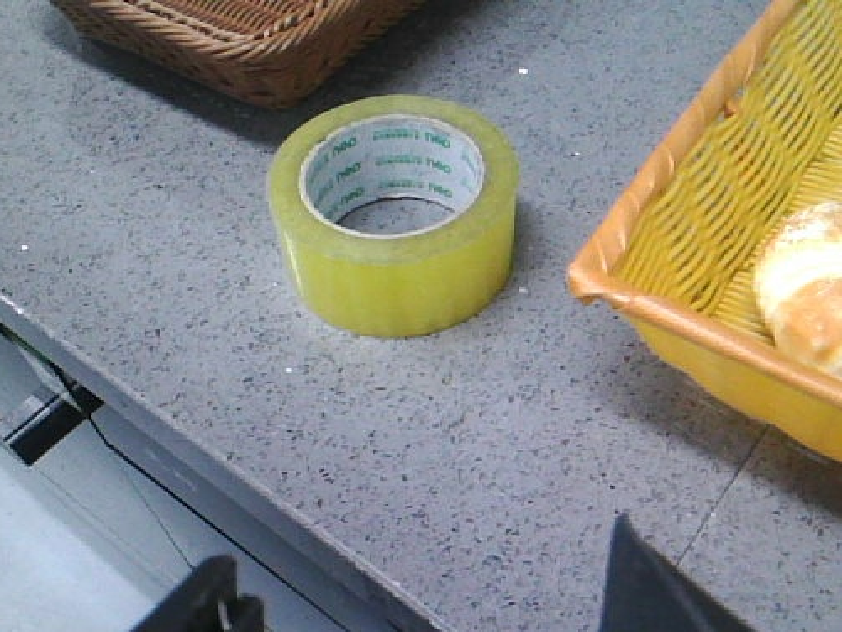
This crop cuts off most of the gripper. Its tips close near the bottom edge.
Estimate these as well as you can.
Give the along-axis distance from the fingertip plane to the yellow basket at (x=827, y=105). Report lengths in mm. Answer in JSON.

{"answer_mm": 347}

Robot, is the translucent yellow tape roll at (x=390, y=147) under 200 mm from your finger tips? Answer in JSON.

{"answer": false}

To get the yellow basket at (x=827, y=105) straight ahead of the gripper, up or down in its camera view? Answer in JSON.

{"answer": "up"}

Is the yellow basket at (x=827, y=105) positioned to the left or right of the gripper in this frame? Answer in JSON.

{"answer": "right"}

